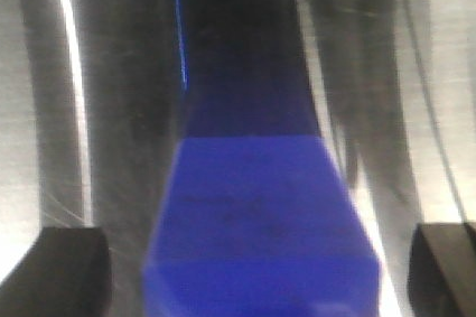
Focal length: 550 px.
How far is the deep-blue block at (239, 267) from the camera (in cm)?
10.4
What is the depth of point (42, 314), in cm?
8.2
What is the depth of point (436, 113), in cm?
17.3
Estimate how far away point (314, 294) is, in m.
0.102
